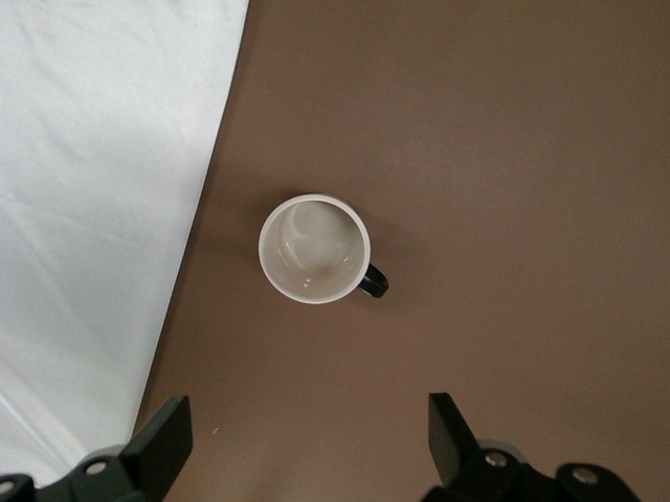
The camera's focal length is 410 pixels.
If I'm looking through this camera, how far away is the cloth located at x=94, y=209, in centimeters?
approx. 42.5 cm
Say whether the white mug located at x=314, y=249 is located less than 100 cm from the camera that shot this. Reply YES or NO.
YES
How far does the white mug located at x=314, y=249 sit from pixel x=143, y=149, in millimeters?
approx. 202 mm
